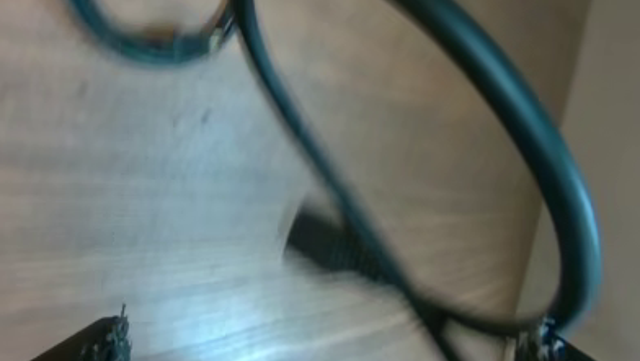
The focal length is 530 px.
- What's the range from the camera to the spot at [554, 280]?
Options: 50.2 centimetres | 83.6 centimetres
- 83.6 centimetres
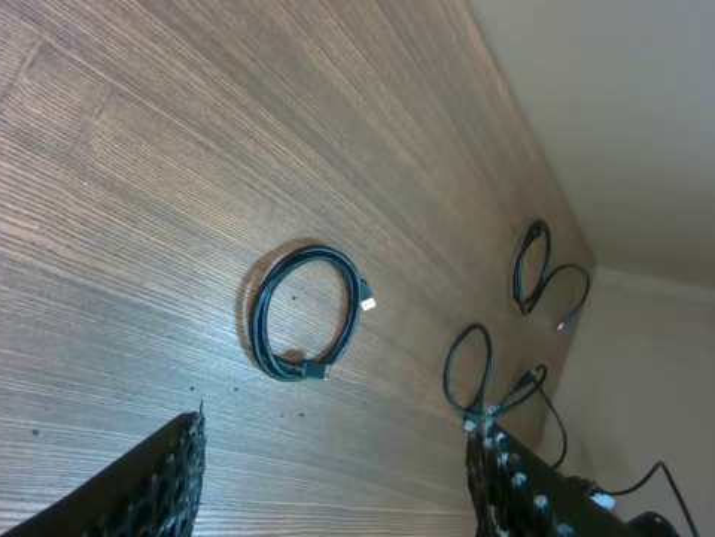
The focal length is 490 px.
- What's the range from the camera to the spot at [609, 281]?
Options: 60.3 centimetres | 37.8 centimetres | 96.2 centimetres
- 96.2 centimetres
